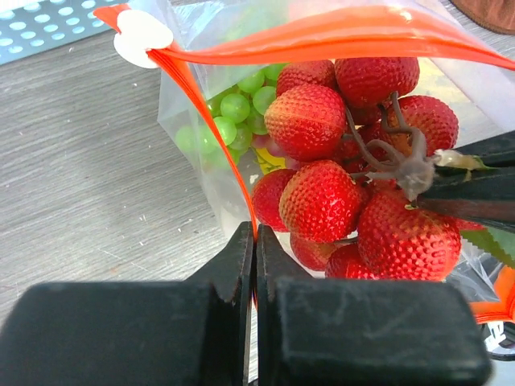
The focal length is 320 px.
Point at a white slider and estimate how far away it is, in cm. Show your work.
Position in the image: (143, 34)
Endpoints: (126, 60), (152, 16)
Span in the image = sqrt((152 - 126)^2 + (60 - 16)^2) = 51 px
True span: about 1.5 cm
Distance = focal length * true span / span in the image = 320 * 1.5 / 51 = 9.4 cm
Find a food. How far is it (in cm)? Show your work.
Position in the image: (304, 121)
Endpoints: (265, 122), (345, 122)
Span in the image = 345 - 265 = 80 px
True span: about 3.7 cm
Distance = focal length * true span / span in the image = 320 * 3.7 / 80 = 14.8 cm
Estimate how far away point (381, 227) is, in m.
0.116
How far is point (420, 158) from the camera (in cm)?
10.0
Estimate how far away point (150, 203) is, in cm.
27.8
